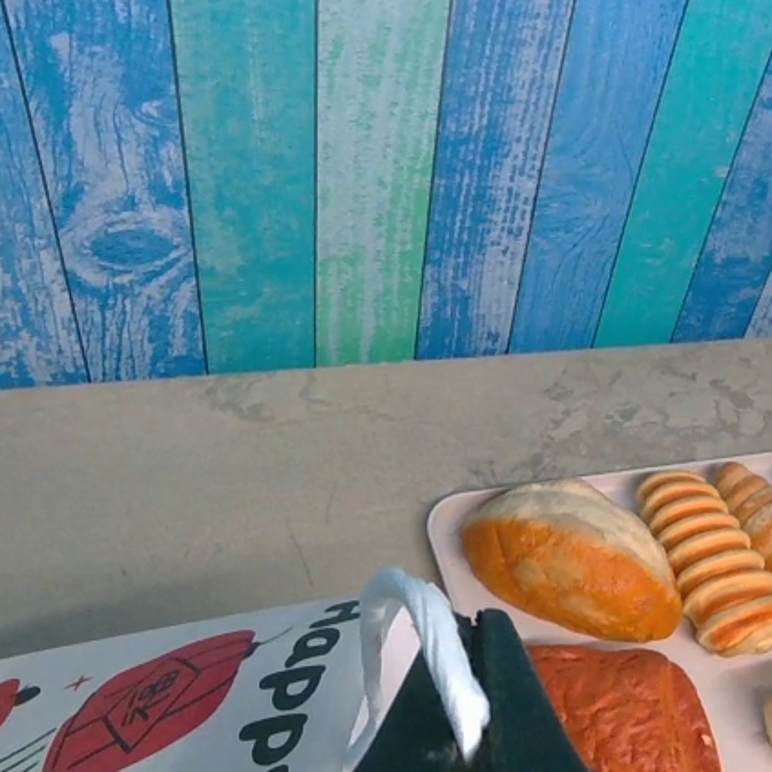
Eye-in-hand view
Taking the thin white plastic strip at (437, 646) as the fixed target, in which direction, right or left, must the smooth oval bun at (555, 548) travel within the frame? Left
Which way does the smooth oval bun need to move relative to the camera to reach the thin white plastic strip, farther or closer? Closer
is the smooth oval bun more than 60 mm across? Yep
